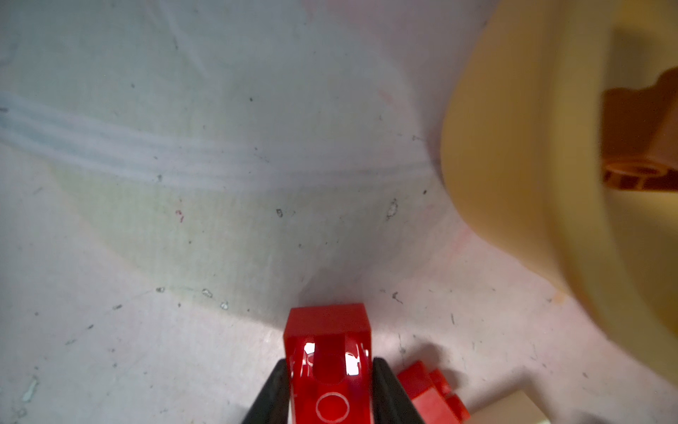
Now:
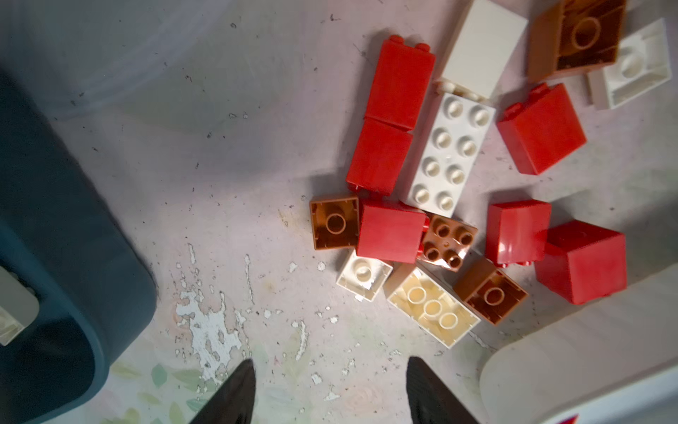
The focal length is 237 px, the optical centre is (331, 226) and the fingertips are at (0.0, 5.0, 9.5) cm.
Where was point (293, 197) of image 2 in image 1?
[221, 421]
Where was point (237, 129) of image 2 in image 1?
[203, 311]
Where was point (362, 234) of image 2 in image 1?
out of view
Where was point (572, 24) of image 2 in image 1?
out of view
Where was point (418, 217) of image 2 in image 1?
out of view
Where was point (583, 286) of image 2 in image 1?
out of view
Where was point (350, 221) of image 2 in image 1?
out of view
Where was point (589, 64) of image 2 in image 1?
out of view
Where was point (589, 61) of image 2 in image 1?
out of view
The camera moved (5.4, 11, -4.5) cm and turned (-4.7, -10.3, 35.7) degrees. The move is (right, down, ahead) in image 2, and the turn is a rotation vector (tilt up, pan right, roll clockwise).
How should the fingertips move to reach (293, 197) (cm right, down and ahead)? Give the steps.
Match in image 1: (221, 421)
Lens distortion: small
Without the rotation = (221, 421) rotated by (4.7, 10.3, -35.7) degrees = (387, 400)
Shift in y = 400 - 197 = 203 px
Pixels from centre = 400 - 226 = 174 px
Depth = (focal length * move down - pixels from centre * move ahead) / shift = (237 * 11 - 174 * (-4.5)) / 203 = (2607 - (-783)) / 203 = 3390 / 203 = 16.7 cm
Right of the camera ~ -2.6 cm
Down from the camera ~ -1.9 cm
Offset = (right, down, depth) - fingertips = (-2.6, -1.9, 16.7) - (0.0, 5.0, 9.5) = (-2.6, -6.9, 7.2) cm
Between the fingers? no
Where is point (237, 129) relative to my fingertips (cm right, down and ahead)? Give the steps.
Match in image 1: (203, 311)
Lens distortion: small
Without the rotation = (203, 311) rotated by (4.7, 10.3, -35.7) degrees = (314, 328)
Shift in y = 328 - 129 = 199 px
Pixels from centre = 328 - 226 = 102 px
Depth = (focal length * move down - pixels from centre * move ahead) / shift = (237 * 11 - 102 * (-4.5)) / 199 = (2607 - (-459)) / 199 = 3066 / 199 = 15.4 cm
Right of the camera ~ -6.1 cm
Down from the camera ~ -5.9 cm
Offset = (right, down, depth) - fingertips = (-6.1, -5.9, 15.4) - (0.0, 5.0, 9.5) = (-6.1, -10.9, 5.9) cm
Between the fingers? no
